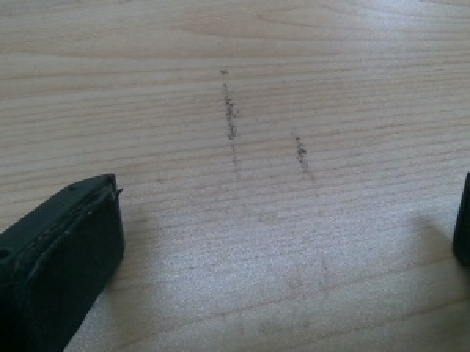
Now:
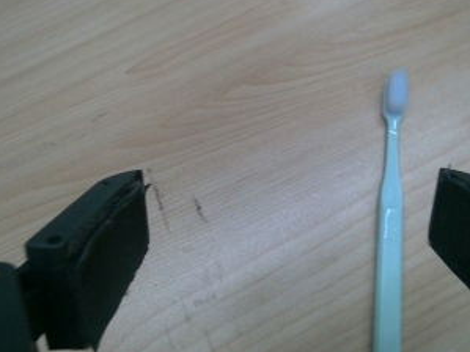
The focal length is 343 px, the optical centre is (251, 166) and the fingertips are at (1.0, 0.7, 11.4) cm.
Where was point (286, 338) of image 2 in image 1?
out of view
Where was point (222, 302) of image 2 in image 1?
[320, 340]
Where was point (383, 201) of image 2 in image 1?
out of view
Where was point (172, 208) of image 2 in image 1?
[252, 139]
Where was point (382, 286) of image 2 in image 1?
out of view
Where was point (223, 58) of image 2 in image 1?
out of view
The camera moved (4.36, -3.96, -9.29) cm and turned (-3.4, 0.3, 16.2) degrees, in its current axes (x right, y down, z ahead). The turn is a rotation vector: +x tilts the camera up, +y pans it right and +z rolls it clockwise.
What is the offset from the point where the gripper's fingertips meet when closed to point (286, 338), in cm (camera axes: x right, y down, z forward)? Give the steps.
Same point in image 1: out of view, so can't triangulate
Depth by eye ≈ 17.0 cm
Right of the camera = (x − centre x) × depth / focal length = (286 − 251) × 17.0 / 343 = 1.7 cm
Down from the camera = (y − centre y) × depth / focal length = (338 − 166) × 17.0 / 343 = 8.5 cm
Offset = (right, down, depth) − fingertips = (1.7, 8.5, 17.0) − (1.0, 0.7, 11.4) = (0.7, 7.8, 5.6) cm
Between the fingers? no
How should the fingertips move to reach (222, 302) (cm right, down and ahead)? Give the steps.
Same point in image 1: (320, 340)
Lens distortion: small
Without the rotation = (320, 340) rotated by (3.4, -0.3, -16.2) degrees = (358, 290)
Shift in x = 358 − 222 = 136 px
Pixels from centre = 358 − 251 = 107 px
Depth = (focal length × move right − pixels from centre × move ahead) / shift = (343 × 4.36 − 107 × (-9.29)) / 136 = (1495.48 − (-994.03)) / 136 = 2489.51 / 136 = 18.3 cm
Right of the camera = (x − centre x) × depth / focal length = (222 − 251) × 18.3 / 343 = -1.5 cm
Down from the camera = (y − centre y) × depth / focal length = (302 − 166) × 18.3 / 343 = 7.3 cm
Offset = (right, down, depth) − fingertips = (-1.5, 7.3, 18.3) − (1.0, 0.7, 11.4) = (-2.5, 6.6, 6.9) cm
Between the fingers? no
